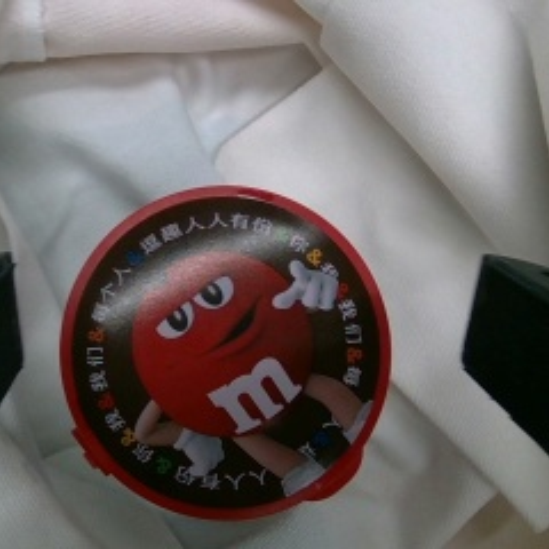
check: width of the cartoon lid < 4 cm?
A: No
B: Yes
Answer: A
